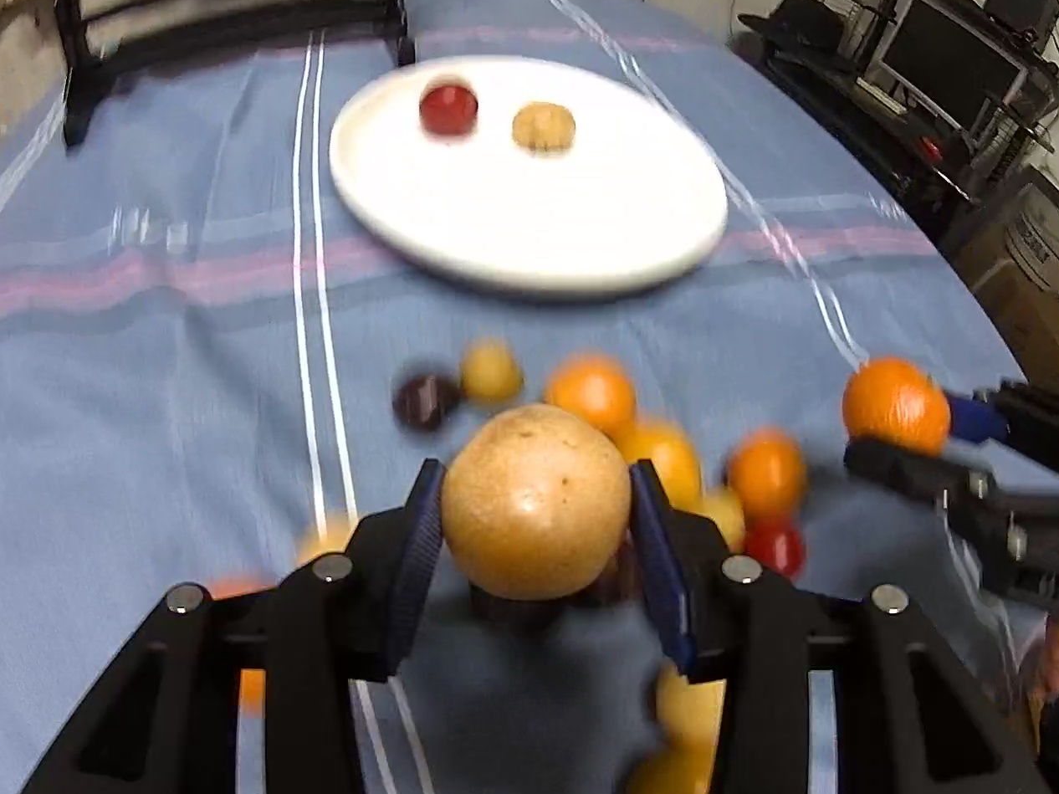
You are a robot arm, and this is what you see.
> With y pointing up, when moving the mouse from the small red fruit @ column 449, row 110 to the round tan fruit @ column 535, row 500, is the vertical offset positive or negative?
negative
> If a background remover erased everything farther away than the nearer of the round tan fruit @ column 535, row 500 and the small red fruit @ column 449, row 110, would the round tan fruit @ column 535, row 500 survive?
yes
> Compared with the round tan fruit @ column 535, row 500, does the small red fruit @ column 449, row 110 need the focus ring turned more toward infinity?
yes
